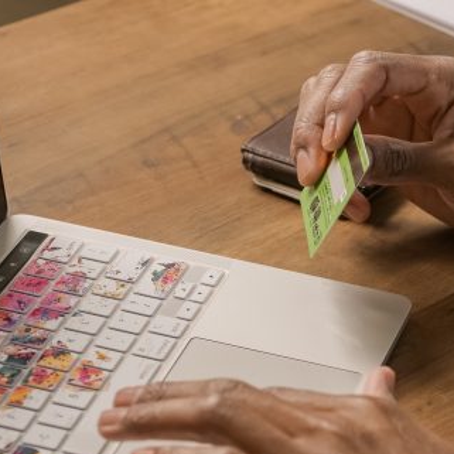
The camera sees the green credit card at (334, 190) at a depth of 1125 millimetres.
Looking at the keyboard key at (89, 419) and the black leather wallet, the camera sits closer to the keyboard key.
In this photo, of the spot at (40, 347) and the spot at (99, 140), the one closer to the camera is the spot at (40, 347).
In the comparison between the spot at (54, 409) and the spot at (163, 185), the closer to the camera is the spot at (54, 409).
